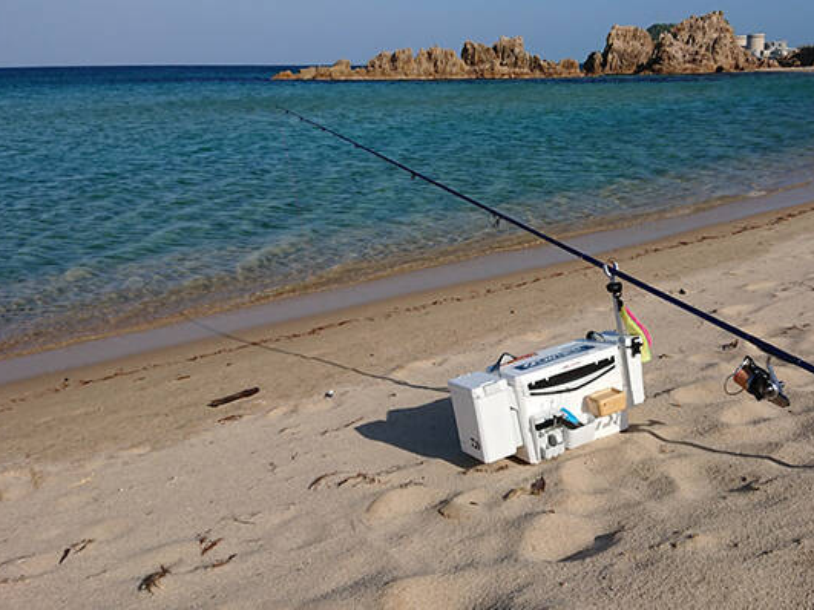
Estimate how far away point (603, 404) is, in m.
3.74
